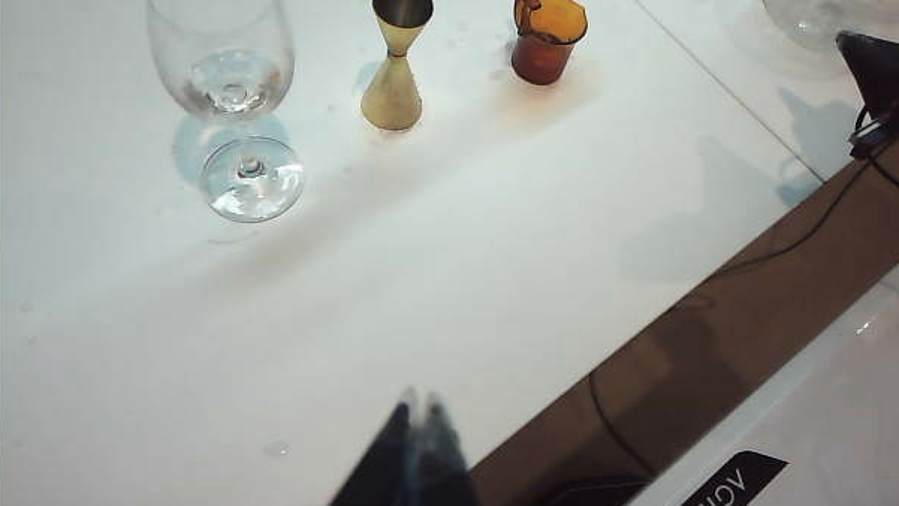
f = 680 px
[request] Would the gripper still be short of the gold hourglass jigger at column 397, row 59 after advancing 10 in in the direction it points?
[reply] yep
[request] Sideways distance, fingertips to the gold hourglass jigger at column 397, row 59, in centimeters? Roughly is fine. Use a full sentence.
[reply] To line the gripper up with the gold hourglass jigger at column 397, row 59, it needs to move 6 cm to the left.
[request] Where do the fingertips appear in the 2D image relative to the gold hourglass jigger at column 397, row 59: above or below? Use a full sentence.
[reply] In the 2D image, the fingertips are below the gold hourglass jigger at column 397, row 59.
